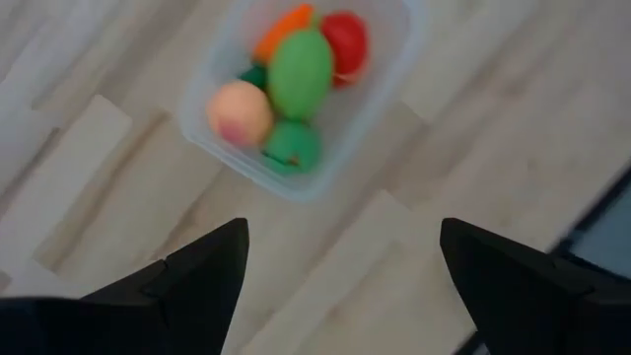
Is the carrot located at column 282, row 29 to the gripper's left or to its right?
Left.

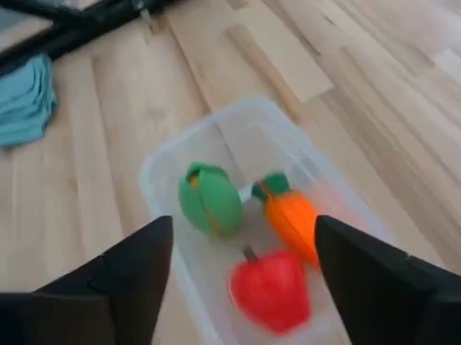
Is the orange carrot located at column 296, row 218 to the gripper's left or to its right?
Right.

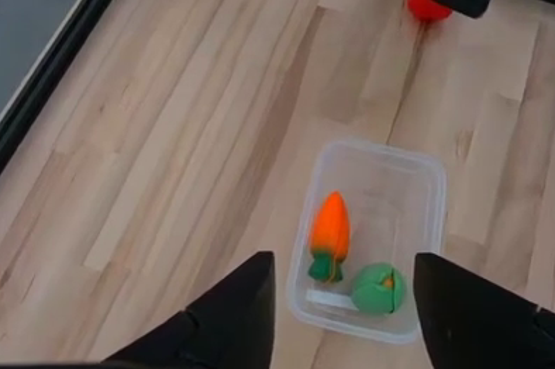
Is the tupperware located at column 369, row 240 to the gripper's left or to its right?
Right.

